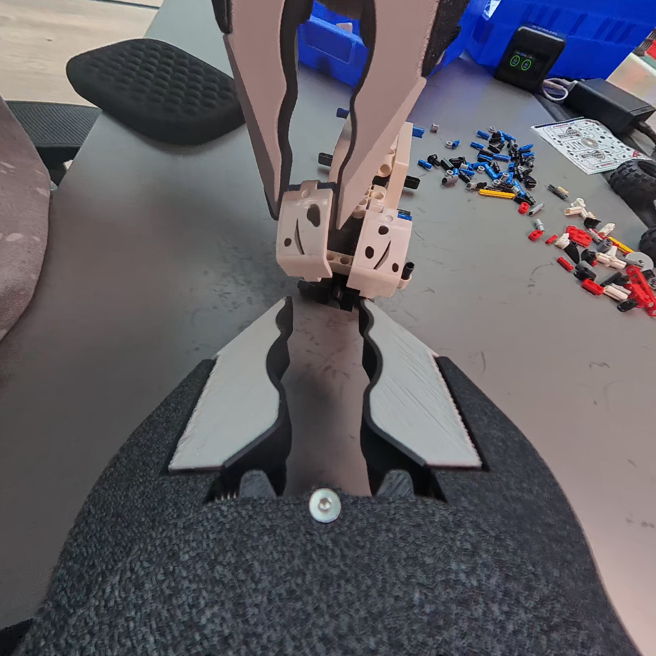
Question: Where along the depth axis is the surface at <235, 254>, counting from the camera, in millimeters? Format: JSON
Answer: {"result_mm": 214}

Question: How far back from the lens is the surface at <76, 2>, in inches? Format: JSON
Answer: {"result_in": 75.2}

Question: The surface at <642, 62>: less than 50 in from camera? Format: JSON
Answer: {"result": false}

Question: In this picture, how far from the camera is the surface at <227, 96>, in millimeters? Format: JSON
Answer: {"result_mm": 288}

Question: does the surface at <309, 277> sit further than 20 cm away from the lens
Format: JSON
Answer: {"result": false}

